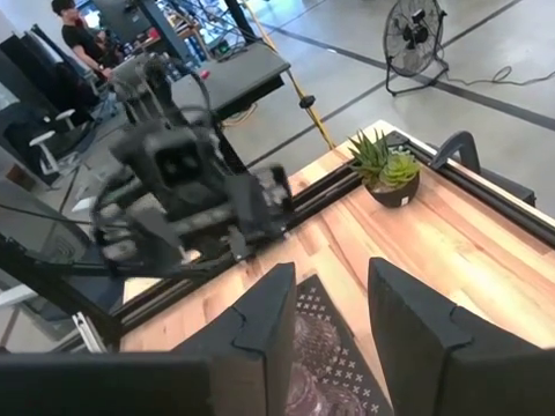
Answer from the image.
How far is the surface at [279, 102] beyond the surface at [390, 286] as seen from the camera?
12 feet
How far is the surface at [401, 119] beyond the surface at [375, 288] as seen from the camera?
8 feet
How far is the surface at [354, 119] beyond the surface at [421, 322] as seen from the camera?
9 feet
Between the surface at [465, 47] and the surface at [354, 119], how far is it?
3 feet
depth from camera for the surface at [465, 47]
9 feet
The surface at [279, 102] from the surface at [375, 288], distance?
12 feet
